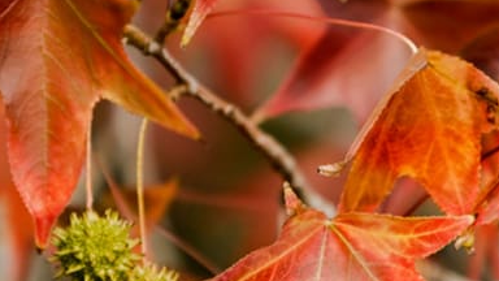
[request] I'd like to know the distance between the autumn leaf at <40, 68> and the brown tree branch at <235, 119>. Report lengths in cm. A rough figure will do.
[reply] 8 cm
